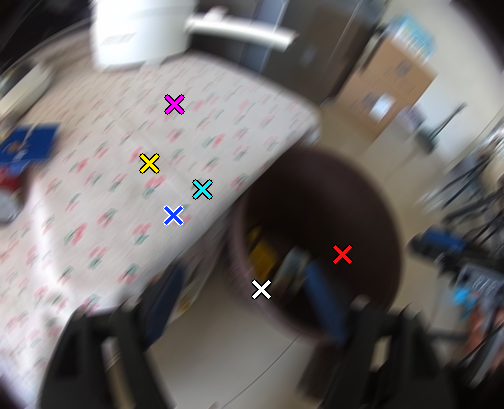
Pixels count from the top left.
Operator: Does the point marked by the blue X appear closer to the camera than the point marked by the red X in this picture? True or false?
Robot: true
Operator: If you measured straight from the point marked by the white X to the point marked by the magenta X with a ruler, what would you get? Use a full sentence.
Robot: The segment joining the point marked by the white X and the point marked by the magenta X has a length of 23.0 centimetres.
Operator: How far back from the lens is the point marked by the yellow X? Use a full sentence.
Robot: The range from the camera to the point marked by the yellow X is 15.5 centimetres.
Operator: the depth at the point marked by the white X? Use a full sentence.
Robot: Looking through the camera, the point marked by the white X is about 16.1 centimetres away.
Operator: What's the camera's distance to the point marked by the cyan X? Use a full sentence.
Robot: The point marked by the cyan X lies at roughly 15.5 centimetres from the camera.
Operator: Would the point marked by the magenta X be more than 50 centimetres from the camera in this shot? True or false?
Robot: false
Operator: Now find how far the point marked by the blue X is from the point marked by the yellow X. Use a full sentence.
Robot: The Euclidean distance from the point marked by the yellow X to the point marked by the blue X measures 5.8 centimetres.
